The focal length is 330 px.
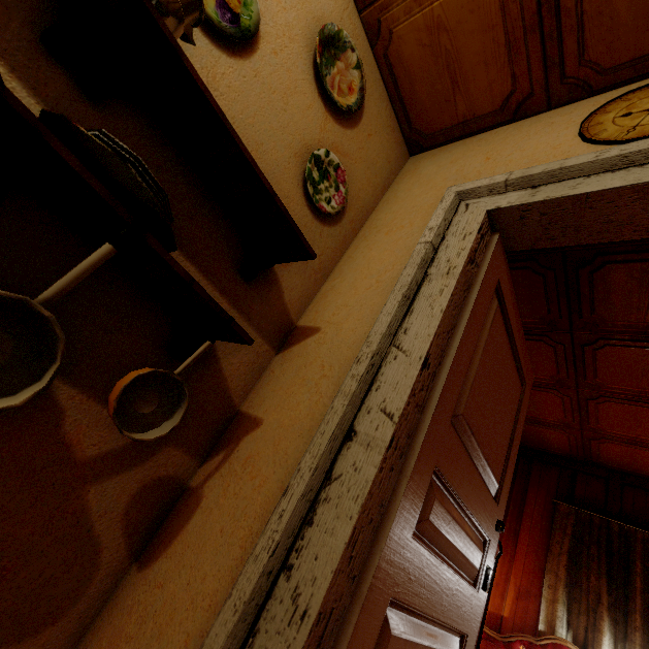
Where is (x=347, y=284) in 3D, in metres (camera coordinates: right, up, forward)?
(0.10, 0.19, 1.52)

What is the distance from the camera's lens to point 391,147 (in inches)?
79.1

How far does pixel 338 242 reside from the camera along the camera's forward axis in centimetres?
170

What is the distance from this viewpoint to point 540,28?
145 cm

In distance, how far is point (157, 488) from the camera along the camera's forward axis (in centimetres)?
109

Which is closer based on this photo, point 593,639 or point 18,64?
point 18,64

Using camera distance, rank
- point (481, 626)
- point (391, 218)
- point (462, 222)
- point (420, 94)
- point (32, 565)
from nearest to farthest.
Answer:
point (32, 565) → point (462, 222) → point (391, 218) → point (420, 94) → point (481, 626)

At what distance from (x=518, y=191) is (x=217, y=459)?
1557mm

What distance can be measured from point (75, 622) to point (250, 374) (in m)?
0.86

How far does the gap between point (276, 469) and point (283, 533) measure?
0.69 feet

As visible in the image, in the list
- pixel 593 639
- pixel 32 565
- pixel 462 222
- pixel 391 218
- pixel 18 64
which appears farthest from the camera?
pixel 593 639

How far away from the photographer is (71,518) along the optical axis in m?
0.93

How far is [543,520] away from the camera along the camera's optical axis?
3921 millimetres

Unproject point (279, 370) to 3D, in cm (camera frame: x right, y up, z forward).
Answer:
(-18, -19, 134)

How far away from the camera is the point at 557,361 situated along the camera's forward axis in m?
2.97

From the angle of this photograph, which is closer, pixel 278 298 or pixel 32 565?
pixel 32 565

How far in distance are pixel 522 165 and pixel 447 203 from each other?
0.36 meters

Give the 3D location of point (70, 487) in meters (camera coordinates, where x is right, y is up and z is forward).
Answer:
(-0.71, -0.45, 0.92)

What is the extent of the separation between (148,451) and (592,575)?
4.51 metres

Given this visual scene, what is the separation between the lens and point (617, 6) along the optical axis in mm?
1306

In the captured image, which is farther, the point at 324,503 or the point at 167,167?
the point at 167,167

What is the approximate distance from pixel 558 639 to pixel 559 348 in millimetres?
2827

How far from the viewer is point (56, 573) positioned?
91cm
